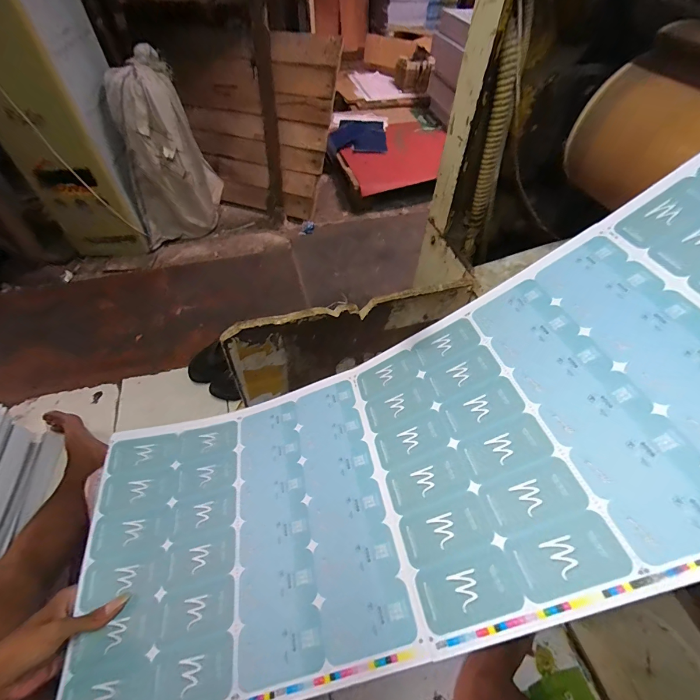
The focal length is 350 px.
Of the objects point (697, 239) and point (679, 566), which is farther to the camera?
point (697, 239)

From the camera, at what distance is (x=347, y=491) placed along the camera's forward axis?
0.445 meters

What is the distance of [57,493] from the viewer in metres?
0.741

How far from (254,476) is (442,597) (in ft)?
0.934

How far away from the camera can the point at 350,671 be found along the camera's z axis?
33.4 centimetres

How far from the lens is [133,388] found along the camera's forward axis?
3.508 ft

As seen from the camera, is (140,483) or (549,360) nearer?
(549,360)

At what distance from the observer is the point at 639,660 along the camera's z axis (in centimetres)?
51.8

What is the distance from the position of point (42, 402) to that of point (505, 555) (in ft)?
4.143

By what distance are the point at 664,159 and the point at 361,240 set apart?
1140 millimetres

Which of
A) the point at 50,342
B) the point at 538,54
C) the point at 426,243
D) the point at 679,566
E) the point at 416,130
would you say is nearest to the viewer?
the point at 679,566

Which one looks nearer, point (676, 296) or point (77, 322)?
point (676, 296)

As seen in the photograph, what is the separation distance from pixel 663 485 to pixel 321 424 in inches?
15.17

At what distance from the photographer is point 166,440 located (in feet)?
1.849

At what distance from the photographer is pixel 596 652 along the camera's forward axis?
59.4cm

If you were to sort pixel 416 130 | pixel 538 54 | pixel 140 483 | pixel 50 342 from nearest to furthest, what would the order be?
pixel 140 483 → pixel 538 54 → pixel 50 342 → pixel 416 130

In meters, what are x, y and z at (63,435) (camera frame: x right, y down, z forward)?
(-0.753, 0.224, 0.928)

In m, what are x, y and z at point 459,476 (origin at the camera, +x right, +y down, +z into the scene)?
(0.125, 0.144, 0.404)

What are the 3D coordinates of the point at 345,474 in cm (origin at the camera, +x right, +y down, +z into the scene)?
(-0.6, 16.2, 46.0)

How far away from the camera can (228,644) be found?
0.379 m

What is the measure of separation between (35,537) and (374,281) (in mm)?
1200

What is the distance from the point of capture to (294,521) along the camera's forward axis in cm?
44.3

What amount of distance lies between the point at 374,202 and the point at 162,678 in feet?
5.579
